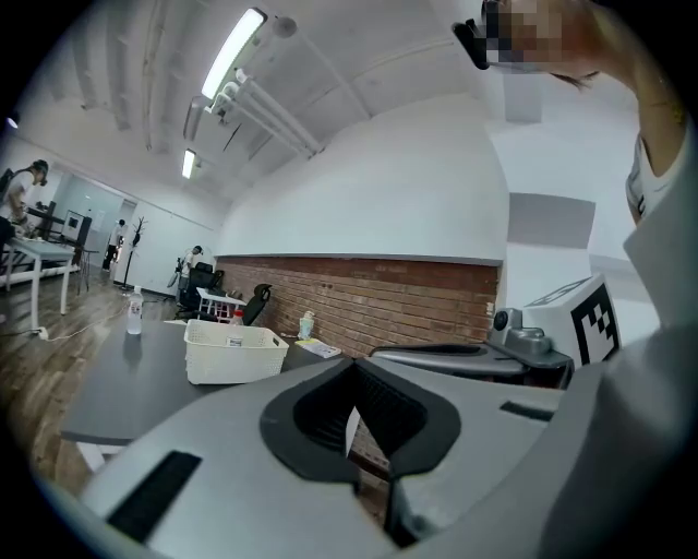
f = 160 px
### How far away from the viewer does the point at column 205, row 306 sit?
2.15 m, roughly.

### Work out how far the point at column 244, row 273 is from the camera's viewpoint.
Roughly 2.39 m.

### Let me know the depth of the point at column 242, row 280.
2.38 m or so.

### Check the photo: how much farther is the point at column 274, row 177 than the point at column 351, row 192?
The point at column 274, row 177 is 1.21 m farther back.

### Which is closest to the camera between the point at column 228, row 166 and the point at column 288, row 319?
the point at column 288, row 319

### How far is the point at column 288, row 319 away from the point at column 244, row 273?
That's roughly 1.49 m.

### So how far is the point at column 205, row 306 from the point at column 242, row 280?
Just about 0.78 m.

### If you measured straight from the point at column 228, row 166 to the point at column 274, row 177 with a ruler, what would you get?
About 1.41 m, straight-line.

